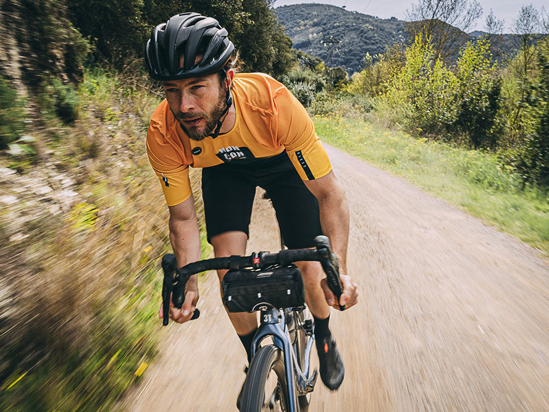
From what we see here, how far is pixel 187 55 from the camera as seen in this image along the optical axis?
1532 mm

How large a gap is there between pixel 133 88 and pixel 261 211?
4.94 metres

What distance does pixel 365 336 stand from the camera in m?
2.64

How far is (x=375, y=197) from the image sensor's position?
644 cm

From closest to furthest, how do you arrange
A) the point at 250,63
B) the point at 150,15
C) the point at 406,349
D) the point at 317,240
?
the point at 317,240 < the point at 406,349 < the point at 150,15 < the point at 250,63

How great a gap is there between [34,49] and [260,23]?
18.0 m

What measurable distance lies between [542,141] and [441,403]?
8805 mm

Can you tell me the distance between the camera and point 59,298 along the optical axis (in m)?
2.16

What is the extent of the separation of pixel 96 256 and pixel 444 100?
1752cm

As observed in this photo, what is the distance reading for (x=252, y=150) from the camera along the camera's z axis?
189 centimetres

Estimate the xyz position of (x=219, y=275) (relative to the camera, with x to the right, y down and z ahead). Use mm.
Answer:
(-344, 431, 1901)

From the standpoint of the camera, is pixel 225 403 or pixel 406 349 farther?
pixel 406 349

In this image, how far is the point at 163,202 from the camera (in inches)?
170

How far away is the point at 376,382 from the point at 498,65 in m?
18.3

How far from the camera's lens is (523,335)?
2624 millimetres

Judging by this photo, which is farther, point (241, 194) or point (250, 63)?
point (250, 63)

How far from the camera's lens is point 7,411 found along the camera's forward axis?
1674mm

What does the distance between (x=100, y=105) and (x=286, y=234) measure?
5461 mm

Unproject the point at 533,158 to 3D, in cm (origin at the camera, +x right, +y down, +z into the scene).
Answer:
(680, -125, 818)

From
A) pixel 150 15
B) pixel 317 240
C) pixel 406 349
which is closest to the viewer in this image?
pixel 317 240

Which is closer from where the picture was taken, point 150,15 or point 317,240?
point 317,240

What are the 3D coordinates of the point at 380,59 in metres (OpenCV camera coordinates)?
(13.14, -18.15, 38.21)

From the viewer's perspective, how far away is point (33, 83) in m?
4.40
